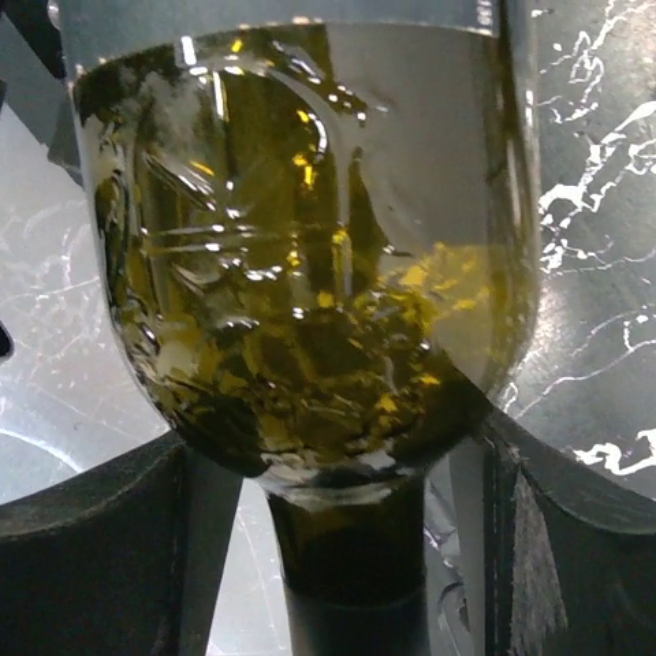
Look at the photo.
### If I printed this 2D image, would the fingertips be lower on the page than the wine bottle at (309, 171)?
yes

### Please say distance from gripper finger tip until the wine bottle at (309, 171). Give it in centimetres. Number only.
7.7

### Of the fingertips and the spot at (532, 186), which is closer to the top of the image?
the spot at (532, 186)

